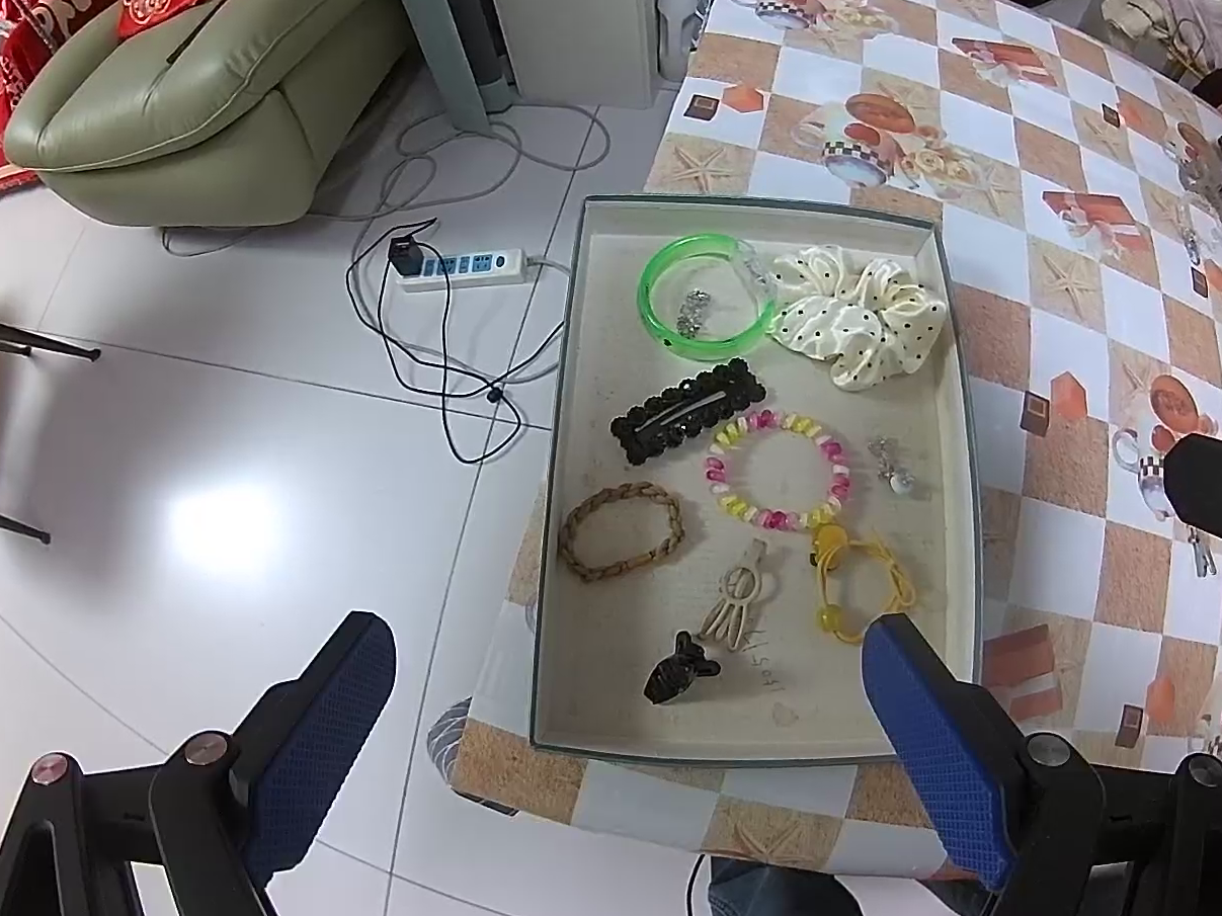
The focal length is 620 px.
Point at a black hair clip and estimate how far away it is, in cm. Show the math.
Position in the image: (713, 396)
Edges: (622, 444), (752, 373)
Apparent span = √((752 - 622)² + (444 - 373)²) = 148 px
True span ≈ 7.9 cm
Distance = focal length · true span / apparent span = 620 · 7.9 / 148 = 33.1 cm
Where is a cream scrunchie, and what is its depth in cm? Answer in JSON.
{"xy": [876, 322], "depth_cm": 30.1}
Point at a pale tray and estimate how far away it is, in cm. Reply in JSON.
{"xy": [786, 701], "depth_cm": 28.0}
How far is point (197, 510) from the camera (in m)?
0.938
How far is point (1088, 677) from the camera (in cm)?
27.0
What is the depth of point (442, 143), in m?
1.114
